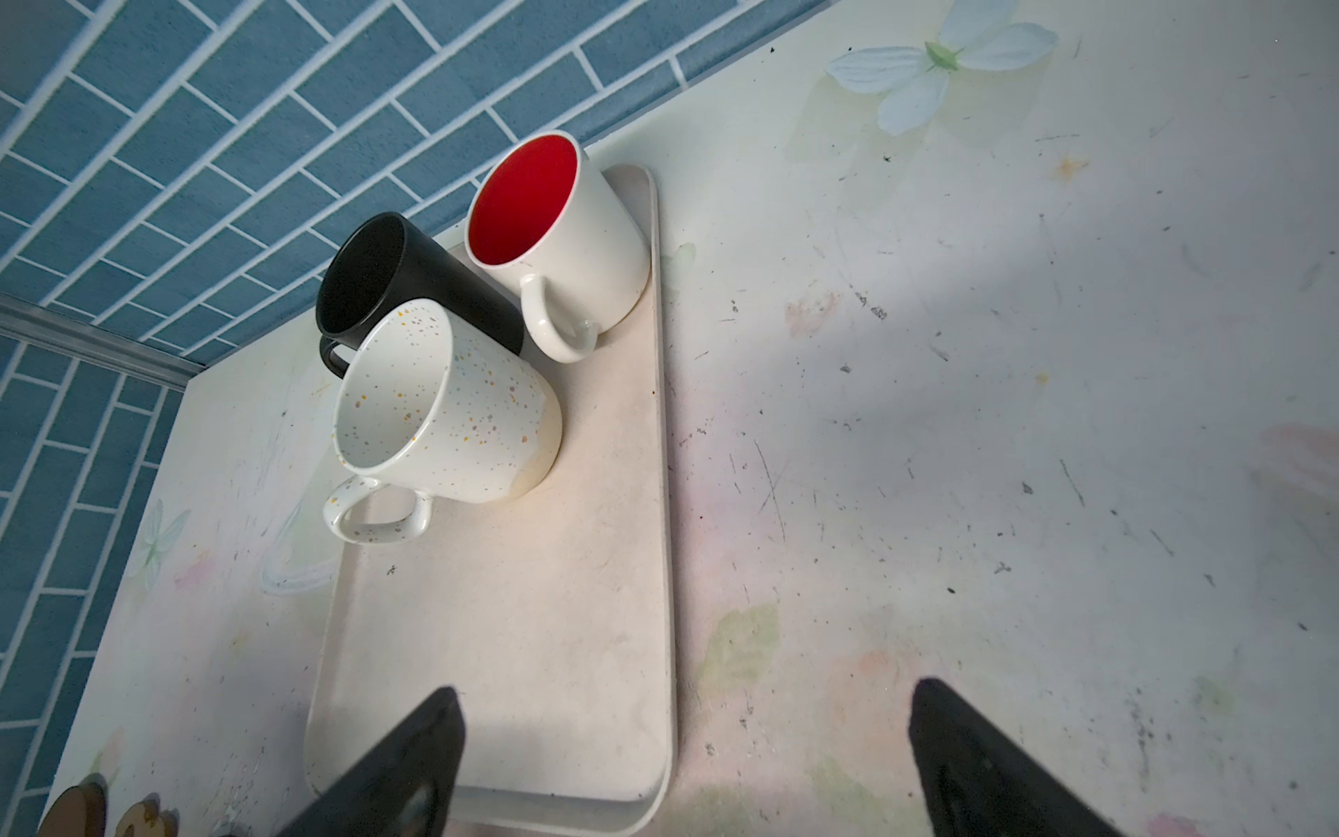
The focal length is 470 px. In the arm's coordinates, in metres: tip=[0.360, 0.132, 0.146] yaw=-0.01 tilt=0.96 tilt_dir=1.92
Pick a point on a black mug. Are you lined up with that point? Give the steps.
Black mug: at (365, 268)
Where the gripper would land if lowered straight down: (815, 678)
Offset right in the image ≈ -0.244 m
Offset up in the image ≈ 0.230 m
Image right, in the arm's axes = (cos(yaw), sin(yaw)) = (cos(-0.01), sin(-0.01)) = (1.000, -0.010)
Image up, in the arm's axes = (-sin(yaw), cos(yaw)) = (0.010, 1.000)
Move = offset right · image right + offset up · image up = -0.244 · (1.000, -0.010) + 0.230 · (0.010, 1.000) = (-0.242, 0.232) m
New position = tip + move = (0.360, 0.132) + (-0.242, 0.232) = (0.118, 0.364) m
Distance to move = √((-0.242)² + 0.232²) = 0.335 m
Lined up (within 0.02 m)? 0.335 ≥ 0.02, so no
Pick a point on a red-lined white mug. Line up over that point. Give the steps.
Red-lined white mug: at (555, 239)
Where the gripper would land if lowered straight down: (815, 678)
Offset right in the image ≈ -0.091 m
Offset up in the image ≈ 0.195 m
Image right, in the arm's axes = (cos(yaw), sin(yaw)) = (cos(-0.01), sin(-0.01)) = (1.000, -0.010)
Image up, in the arm's axes = (-sin(yaw), cos(yaw)) = (0.010, 1.000)
Move = offset right · image right + offset up · image up = -0.091 · (1.000, -0.010) + 0.195 · (0.010, 1.000) = (-0.089, 0.196) m
New position = tip + move = (0.360, 0.132) + (-0.089, 0.196) = (0.271, 0.328) m
Distance to move = √((-0.089)² + 0.196²) = 0.215 m
Lined up before moving (within 0.02 m)? 0.215 ≥ 0.02, so no
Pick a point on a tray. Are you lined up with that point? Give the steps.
Tray: at (518, 608)
Where the gripper would land if lowered straight down: (815, 678)
Offset right in the image ≈ -0.168 m
Offset up in the image ≈ 0.033 m
Image right, in the arm's axes = (cos(yaw), sin(yaw)) = (cos(-0.01), sin(-0.01)) = (1.000, -0.010)
Image up, in the arm's axes = (-sin(yaw), cos(yaw)) = (0.010, 1.000)
Move = offset right · image right + offset up · image up = -0.168 · (1.000, -0.010) + 0.033 · (0.010, 1.000) = (-0.168, 0.035) m
New position = tip + move = (0.360, 0.132) + (-0.168, 0.035) = (0.192, 0.167) m
Distance to move = √((-0.168)² + 0.035²) = 0.172 m
Lined up (within 0.02 m)? 0.172 ≥ 0.02, so no
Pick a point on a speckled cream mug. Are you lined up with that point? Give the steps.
Speckled cream mug: at (448, 416)
Where the gripper would land if lowered straight down: (815, 678)
Offset right in the image ≈ -0.138 m
Offset up in the image ≈ 0.107 m
Image right, in the arm's axes = (cos(yaw), sin(yaw)) = (cos(-0.01), sin(-0.01)) = (1.000, -0.010)
Image up, in the arm's axes = (-sin(yaw), cos(yaw)) = (0.010, 1.000)
Move = offset right · image right + offset up · image up = -0.138 · (1.000, -0.010) + 0.107 · (0.010, 1.000) = (-0.137, 0.108) m
New position = tip + move = (0.360, 0.132) + (-0.137, 0.108) = (0.223, 0.240) m
Distance to move = √((-0.137)² + 0.108²) = 0.174 m
Lined up (within 0.02 m)? 0.174 ≥ 0.02, so no
